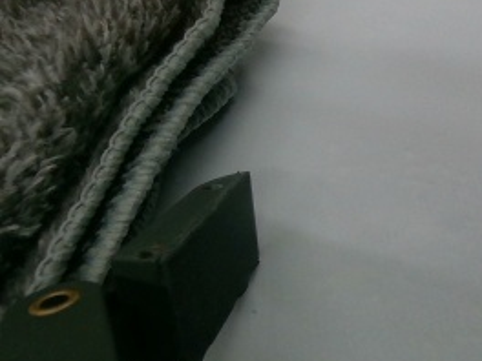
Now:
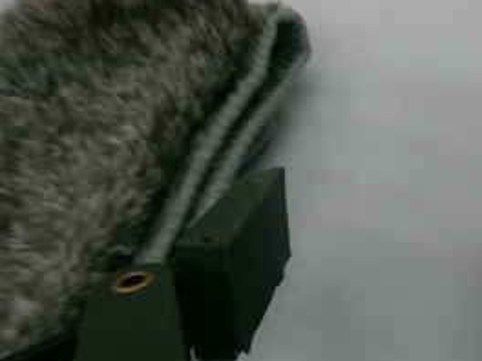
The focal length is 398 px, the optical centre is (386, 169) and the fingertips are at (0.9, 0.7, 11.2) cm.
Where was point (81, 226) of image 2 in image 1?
out of view
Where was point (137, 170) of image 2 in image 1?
[41, 129]
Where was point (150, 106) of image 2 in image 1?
[63, 50]
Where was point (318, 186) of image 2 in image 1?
[290, 165]
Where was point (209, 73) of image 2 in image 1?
[144, 15]
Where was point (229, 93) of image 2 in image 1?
[172, 43]
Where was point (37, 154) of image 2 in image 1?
out of view
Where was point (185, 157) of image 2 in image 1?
[113, 117]
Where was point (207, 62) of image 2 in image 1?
[142, 1]
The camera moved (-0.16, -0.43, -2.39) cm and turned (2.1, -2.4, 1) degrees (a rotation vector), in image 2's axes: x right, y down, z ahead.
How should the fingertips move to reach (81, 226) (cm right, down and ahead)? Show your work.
Match in image 1: out of view, so can't triangulate
Depth by eye: about 10.1 cm
Right of the camera = (x - centre x) * depth / focal length = (81 - 386) * 10.1 / 398 = -7.7 cm
Down from the camera = (y - centre y) * depth / focal length = (226 - 169) * 10.1 / 398 = 1.4 cm
Offset = (right, down, depth) - fingertips = (-7.7, 1.4, 10.1) - (0.9, 0.7, 11.2) = (-8.6, 0.7, -1.1) cm
Would closing now pinch that exact spot? no
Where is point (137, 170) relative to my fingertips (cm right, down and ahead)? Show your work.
Match in image 1: (41, 129)
Lens distortion: small
Corrected for the turn = (41, 129) rotated by (-2.1, 2.4, -1) degrees = (70, 150)
Shift in x = 70 - 137 = -67 px
Pixels from centre = 70 - 386 = -316 px
Depth = (focal length * move right - pixels from centre * move ahead) / shift = (398 * (-0.16) - (-316) * (-2.39)) / (-67) = (-63.68 - 755.24) / (-67) = -818.92 / (-67) = 12.2 cm
Right of the camera = (x - centre x) * depth / focal length = (137 - 386) * 12.2 / 398 = -7.6 cm
Down from the camera = (y - centre y) * depth / focal length = (170 - 169) * 12.2 / 398 = 0.0 cm
Offset = (right, down, depth) - fingertips = (-7.6, 0.0, 12.2) - (0.9, 0.7, 11.2) = (-8.5, -0.7, 1.0) cm
Would closing now pinch that exact spot? no
